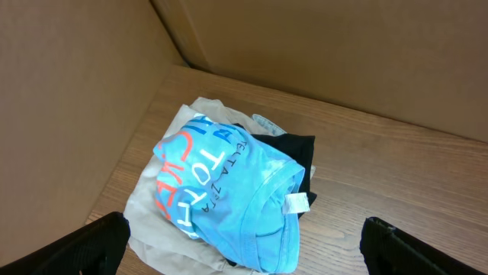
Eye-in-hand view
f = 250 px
What's the small white tag @ (295, 205)'s width, in cm? 3.4
In this picture, how far from the camera is the small white tag @ (295, 205), in cm? 34.8
